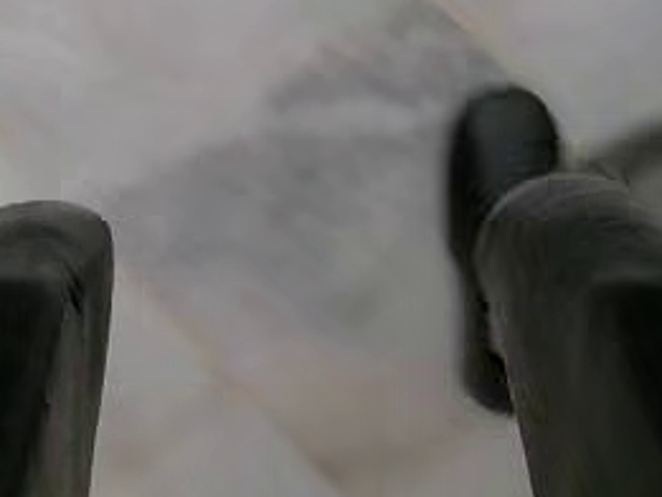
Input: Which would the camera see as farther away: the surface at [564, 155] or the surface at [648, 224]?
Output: The surface at [564, 155]
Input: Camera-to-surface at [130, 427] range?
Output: About 647 millimeters
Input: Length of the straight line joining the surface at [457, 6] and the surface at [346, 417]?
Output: About 259 millimeters
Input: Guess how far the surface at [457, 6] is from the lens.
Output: About 607 millimeters
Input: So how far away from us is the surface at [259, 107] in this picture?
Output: About 614 millimeters
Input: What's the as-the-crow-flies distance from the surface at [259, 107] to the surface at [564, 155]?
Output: About 182 millimeters
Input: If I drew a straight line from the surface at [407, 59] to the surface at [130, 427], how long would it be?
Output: About 284 millimeters
